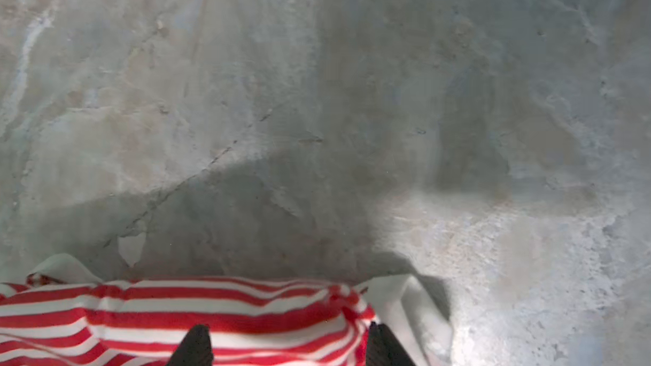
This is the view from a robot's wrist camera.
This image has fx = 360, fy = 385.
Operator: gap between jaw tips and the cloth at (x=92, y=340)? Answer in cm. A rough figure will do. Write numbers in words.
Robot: Ten centimetres
